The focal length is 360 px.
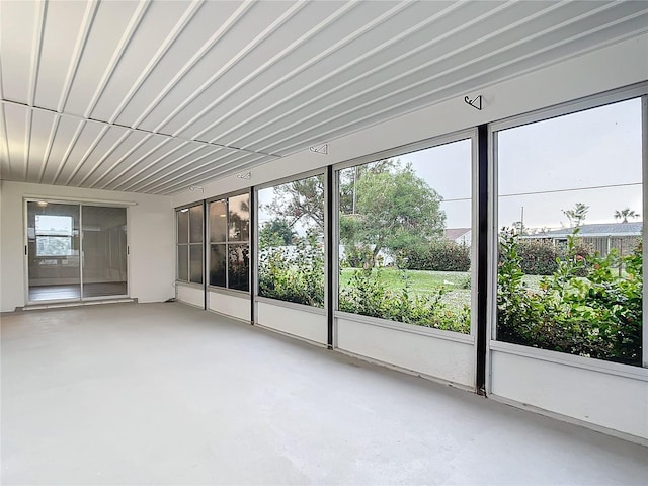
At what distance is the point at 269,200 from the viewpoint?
6160 millimetres

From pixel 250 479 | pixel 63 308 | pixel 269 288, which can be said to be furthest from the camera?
pixel 63 308

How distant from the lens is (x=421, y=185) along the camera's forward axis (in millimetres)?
3902

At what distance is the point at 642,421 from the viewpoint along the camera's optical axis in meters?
2.44

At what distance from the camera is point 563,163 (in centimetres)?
290

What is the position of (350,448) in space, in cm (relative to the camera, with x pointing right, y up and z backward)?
(18, -139, -241)

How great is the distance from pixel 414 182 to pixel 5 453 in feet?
13.3

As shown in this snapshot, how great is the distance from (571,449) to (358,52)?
3.14m

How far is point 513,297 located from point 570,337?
19.9 inches

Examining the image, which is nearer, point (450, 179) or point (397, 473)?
point (397, 473)

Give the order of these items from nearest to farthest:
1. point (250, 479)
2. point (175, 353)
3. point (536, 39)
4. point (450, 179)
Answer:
point (250, 479) → point (536, 39) → point (450, 179) → point (175, 353)

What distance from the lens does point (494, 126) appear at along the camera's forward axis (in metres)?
3.22

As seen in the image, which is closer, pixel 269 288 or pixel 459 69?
pixel 459 69

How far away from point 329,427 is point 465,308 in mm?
1715

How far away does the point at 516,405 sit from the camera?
3012mm

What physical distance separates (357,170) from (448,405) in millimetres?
2848

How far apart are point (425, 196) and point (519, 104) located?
1.22 meters

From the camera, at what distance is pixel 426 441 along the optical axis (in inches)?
98.0

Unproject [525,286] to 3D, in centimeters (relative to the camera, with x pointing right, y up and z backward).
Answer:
(175, -37, -309)

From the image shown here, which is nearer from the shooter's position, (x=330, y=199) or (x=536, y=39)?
(x=536, y=39)

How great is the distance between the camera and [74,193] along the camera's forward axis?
8297mm

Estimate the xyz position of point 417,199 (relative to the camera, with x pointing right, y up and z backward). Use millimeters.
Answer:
(1039, 477, -3949)

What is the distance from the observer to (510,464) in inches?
87.8
